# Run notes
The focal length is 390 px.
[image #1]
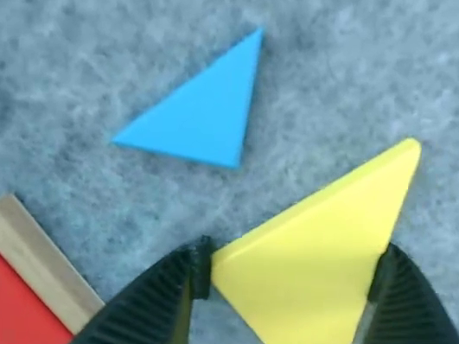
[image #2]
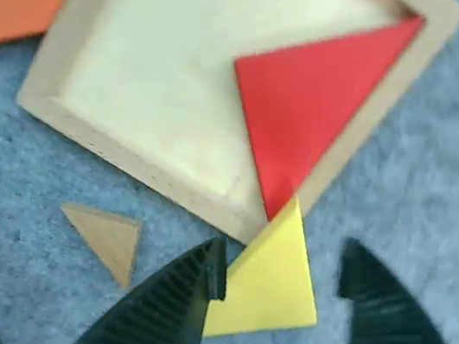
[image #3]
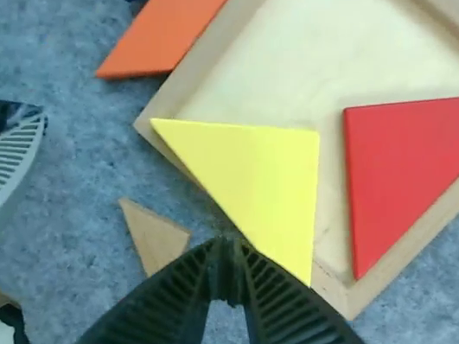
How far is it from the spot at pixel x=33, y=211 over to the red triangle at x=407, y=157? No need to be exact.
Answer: Measured point to point, the spot at pixel x=33, y=211 and the red triangle at x=407, y=157 are 16 cm apart.
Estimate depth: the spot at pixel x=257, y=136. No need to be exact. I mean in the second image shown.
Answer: Seen from the camera, the spot at pixel x=257, y=136 lies at a depth of 15 cm.
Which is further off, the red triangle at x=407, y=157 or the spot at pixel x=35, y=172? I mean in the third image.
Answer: Between the red triangle at x=407, y=157 and the spot at pixel x=35, y=172, the object deeper in the scene is the spot at pixel x=35, y=172.
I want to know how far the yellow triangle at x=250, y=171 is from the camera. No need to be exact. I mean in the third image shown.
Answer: The camera sees the yellow triangle at x=250, y=171 at a depth of 15 cm.
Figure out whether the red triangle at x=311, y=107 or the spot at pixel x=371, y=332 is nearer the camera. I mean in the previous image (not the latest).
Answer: Of the red triangle at x=311, y=107 and the spot at pixel x=371, y=332, the one nearer the lens is the spot at pixel x=371, y=332.
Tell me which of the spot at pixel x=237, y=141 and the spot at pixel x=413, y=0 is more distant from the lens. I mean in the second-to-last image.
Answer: Comparing the spot at pixel x=413, y=0 and the spot at pixel x=237, y=141, the more distant object is the spot at pixel x=237, y=141.
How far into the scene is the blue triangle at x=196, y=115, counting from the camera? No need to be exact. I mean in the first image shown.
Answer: In camera coordinates, the blue triangle at x=196, y=115 has a depth of 10 cm.
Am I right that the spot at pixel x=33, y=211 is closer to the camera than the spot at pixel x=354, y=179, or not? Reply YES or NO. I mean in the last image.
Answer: NO.
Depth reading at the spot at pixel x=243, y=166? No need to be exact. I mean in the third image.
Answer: Looking through the camera, the spot at pixel x=243, y=166 is about 15 cm away.
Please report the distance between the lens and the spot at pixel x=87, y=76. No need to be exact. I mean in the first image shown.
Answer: The depth of the spot at pixel x=87, y=76 is 11 cm.
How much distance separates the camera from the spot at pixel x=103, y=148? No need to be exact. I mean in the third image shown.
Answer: The camera is separated from the spot at pixel x=103, y=148 by 18 cm.
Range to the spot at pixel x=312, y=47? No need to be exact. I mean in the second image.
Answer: The distance from the camera to the spot at pixel x=312, y=47 comes out to 14 cm.
